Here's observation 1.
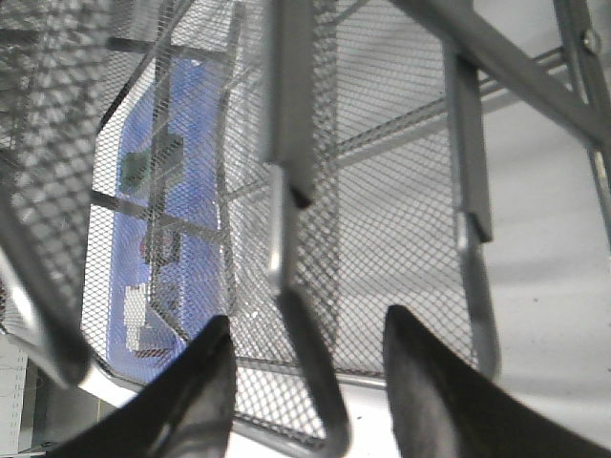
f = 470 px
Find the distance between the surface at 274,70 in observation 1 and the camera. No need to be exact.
approximately 95 millimeters

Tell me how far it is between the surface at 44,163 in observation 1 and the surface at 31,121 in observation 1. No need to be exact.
approximately 13 millimeters

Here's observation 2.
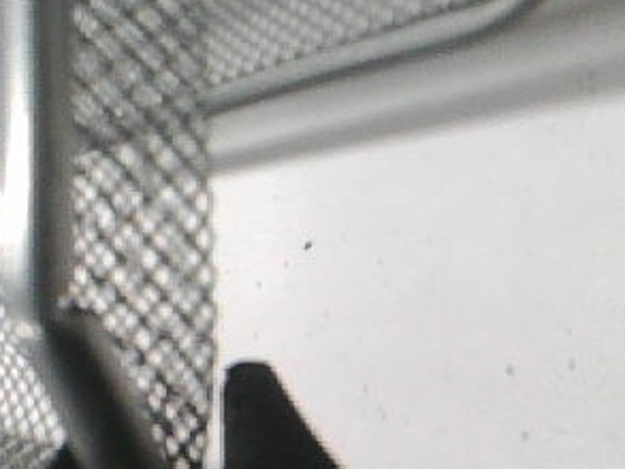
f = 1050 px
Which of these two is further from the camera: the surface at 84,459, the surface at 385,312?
the surface at 385,312

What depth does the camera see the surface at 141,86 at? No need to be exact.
approximately 95 millimeters

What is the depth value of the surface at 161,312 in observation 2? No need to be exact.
approximately 98 millimeters

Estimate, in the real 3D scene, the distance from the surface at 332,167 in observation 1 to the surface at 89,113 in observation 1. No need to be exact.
approximately 58 millimeters

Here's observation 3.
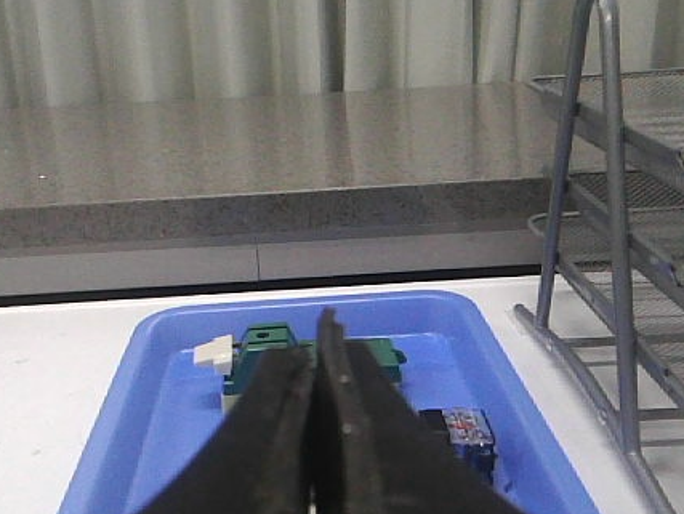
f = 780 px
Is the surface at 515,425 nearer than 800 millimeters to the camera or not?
yes

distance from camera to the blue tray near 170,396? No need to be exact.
approximately 560 millimeters

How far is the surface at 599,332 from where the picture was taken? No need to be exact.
approximately 618 millimeters

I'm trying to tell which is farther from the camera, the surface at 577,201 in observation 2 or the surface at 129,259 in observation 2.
the surface at 577,201 in observation 2

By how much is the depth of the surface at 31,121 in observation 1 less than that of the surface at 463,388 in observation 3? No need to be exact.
451 millimeters

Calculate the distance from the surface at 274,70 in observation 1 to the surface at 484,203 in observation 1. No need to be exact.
approximately 68 millimeters

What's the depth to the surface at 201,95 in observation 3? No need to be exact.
approximately 1315 millimeters

